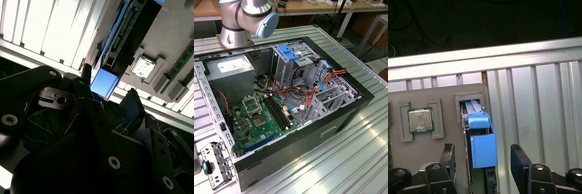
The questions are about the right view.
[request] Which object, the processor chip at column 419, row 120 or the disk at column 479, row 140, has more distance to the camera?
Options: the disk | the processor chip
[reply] the processor chip
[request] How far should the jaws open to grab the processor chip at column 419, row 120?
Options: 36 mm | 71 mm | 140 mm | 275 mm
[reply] 36 mm
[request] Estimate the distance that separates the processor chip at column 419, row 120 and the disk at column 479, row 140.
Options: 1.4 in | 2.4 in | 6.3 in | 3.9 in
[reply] 6.3 in
